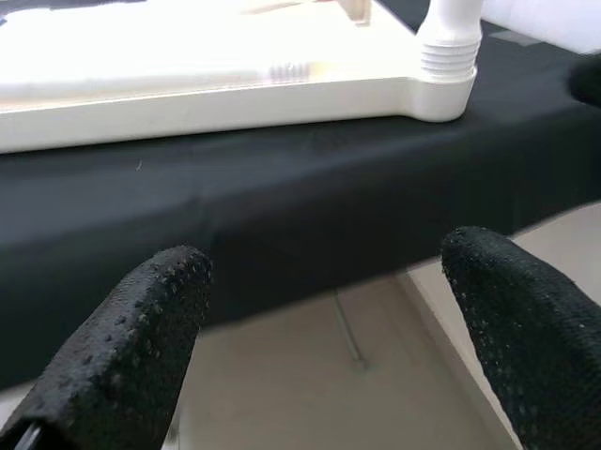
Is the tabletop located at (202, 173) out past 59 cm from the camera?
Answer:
Nope
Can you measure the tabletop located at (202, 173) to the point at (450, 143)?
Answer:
Roughly 17.7 cm
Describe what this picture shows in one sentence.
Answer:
Two black, textured gripper fingers are in front of a black-covered surface that has a white plastic object with an upright post at its corner, with a pale floor below.
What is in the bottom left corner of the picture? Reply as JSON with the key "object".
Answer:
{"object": "black textured gripper finger"}
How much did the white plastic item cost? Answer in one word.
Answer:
Unknown
